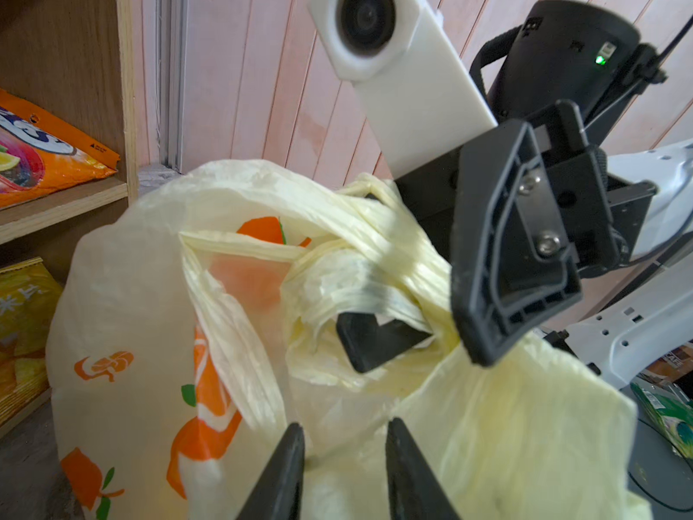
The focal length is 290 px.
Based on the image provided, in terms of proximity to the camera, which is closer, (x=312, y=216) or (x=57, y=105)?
(x=312, y=216)

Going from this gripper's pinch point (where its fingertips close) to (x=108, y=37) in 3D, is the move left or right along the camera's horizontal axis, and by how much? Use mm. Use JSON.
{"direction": "left", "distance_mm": 153}

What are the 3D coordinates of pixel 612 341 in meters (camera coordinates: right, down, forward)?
(0.283, 0.081, 0.310)

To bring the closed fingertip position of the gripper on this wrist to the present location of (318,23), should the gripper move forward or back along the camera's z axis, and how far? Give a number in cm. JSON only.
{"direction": "forward", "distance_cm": 2.0}

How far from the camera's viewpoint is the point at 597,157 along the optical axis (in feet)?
0.37

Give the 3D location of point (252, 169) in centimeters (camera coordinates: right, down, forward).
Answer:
(-3.7, -3.3, 11.5)

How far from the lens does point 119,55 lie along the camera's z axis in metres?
0.20

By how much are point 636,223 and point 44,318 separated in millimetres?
474

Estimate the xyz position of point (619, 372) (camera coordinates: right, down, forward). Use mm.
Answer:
(291, 113, 309)

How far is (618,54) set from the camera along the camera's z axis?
14.5 centimetres

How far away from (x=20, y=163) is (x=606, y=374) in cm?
52.4

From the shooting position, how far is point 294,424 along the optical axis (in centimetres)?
9.0

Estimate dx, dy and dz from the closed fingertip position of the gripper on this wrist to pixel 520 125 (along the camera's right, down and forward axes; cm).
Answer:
(5.9, -9.5, 0.5)

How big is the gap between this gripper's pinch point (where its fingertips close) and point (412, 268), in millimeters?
58

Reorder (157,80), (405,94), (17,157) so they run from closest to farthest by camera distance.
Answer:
(405,94)
(17,157)
(157,80)

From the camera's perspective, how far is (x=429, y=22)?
4.16 inches

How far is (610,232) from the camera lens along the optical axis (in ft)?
0.38

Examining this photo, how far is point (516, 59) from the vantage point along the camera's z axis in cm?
16.7

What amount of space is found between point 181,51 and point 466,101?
0.68 m

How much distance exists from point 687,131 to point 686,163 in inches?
17.10

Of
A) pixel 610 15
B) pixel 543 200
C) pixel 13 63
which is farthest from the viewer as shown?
pixel 13 63

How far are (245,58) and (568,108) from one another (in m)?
0.63

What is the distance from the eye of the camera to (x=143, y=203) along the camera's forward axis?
130 millimetres

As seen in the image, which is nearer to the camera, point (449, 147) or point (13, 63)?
point (449, 147)

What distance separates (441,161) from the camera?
0.12 meters

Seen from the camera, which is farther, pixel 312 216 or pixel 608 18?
pixel 608 18

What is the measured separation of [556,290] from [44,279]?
1.364 ft
